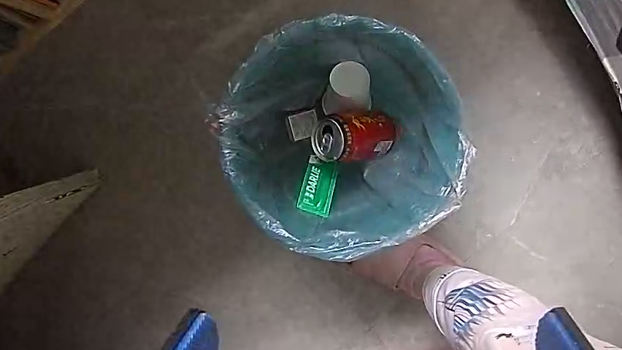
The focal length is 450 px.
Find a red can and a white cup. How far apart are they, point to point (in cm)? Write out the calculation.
Red can: at (348, 137), depth: about 54.1 cm
White cup: at (348, 88), depth: about 56.3 cm
Difference in the image plane: about 6.7 cm
Depth difference = 56.3 - 54.1 = 2.2 cm
Total distance = sqrt(difference in the image plane^2 + depth difference^2) = sqrt(6.7^2 + 2.2^2) = 7.1 cm
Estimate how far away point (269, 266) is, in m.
0.703
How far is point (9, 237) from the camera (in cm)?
42.0
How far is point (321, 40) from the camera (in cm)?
44.4
